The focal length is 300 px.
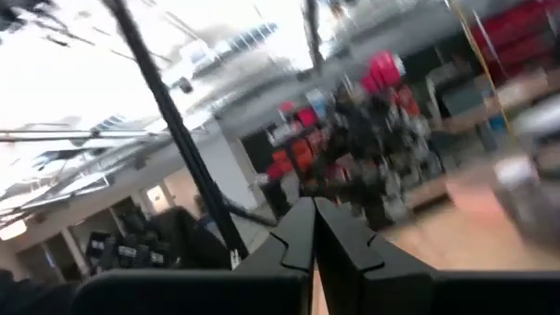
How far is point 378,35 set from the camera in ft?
15.585

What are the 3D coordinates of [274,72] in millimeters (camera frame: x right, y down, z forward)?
(-94, -1431, 5065)

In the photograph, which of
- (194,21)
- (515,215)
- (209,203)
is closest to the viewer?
(515,215)

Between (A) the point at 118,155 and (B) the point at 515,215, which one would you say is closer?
(B) the point at 515,215

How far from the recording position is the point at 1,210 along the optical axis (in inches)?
171.48

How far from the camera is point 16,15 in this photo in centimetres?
236.3

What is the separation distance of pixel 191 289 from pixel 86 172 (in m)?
5.726

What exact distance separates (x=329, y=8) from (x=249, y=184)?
3045 millimetres

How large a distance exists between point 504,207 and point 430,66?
191.55 inches

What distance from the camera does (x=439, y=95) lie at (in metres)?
2.212

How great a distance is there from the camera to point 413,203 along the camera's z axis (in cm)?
76.3

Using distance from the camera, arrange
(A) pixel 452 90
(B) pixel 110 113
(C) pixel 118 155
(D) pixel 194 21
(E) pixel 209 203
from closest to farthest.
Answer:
(E) pixel 209 203, (A) pixel 452 90, (D) pixel 194 21, (B) pixel 110 113, (C) pixel 118 155

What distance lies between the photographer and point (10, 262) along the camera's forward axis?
4.483 metres

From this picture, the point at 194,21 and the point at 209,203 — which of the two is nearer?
the point at 209,203

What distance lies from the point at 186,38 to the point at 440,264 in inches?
160.36

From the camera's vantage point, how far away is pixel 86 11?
280.2 cm

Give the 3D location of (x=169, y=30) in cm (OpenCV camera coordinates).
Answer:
(-133.8, -154.6, 363.1)

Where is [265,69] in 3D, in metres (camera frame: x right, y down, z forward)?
(-0.248, -1.476, 5.004)

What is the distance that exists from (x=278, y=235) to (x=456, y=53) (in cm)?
543.0

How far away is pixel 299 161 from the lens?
2.823m

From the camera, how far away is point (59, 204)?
15.863 feet

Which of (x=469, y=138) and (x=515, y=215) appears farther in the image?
(x=469, y=138)

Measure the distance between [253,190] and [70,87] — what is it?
2.885 m
